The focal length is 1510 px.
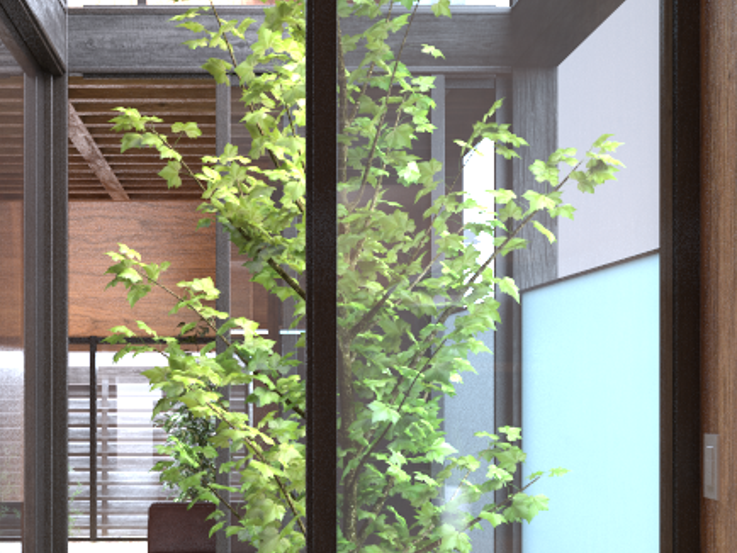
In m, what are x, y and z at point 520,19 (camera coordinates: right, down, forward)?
(0.30, -0.51, 3.09)

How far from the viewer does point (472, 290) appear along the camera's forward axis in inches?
120

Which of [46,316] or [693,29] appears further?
[46,316]

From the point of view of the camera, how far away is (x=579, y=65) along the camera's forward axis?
310 cm

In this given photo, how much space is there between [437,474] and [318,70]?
0.84 m

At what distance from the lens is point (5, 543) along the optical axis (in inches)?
161

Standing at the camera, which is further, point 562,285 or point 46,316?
point 46,316

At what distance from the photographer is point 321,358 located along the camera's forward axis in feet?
9.82

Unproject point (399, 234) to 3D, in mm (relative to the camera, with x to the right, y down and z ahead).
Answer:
(61, -82, 3041)

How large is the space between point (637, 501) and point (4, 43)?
2.20 meters

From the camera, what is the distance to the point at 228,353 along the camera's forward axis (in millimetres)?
4249

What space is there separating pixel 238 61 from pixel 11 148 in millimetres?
1084

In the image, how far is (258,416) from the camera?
5058mm

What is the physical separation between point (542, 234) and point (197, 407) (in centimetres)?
98

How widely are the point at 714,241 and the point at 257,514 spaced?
140 cm

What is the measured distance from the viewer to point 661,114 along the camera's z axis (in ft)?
10.2

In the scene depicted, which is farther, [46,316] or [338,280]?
[46,316]

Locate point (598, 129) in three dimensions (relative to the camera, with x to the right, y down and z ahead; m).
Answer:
(0.46, -0.29, 3.09)

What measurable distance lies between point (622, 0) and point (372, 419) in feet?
3.20

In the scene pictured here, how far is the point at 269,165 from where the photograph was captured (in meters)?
5.12

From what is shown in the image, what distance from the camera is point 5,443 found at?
4.11 metres
